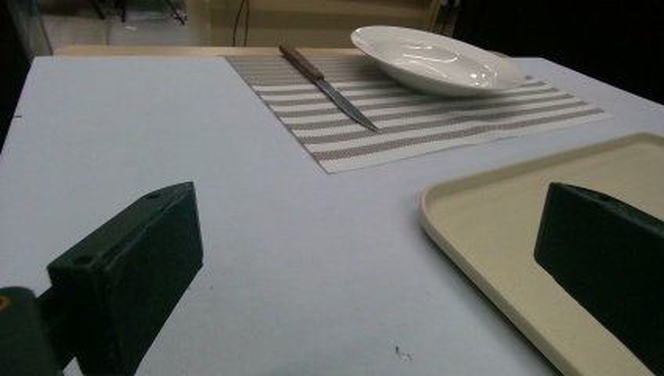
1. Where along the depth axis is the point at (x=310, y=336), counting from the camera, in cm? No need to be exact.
Its depth is about 14 cm.
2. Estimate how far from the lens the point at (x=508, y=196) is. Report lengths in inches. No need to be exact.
10 in, roughly.
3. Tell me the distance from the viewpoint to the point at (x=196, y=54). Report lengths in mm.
Depth: 443 mm.
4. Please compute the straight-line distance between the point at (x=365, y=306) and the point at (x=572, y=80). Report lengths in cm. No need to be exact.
Somewhere around 62 cm.
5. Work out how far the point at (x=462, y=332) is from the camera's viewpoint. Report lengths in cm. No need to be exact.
About 15 cm.
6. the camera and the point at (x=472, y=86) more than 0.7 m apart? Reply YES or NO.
NO.
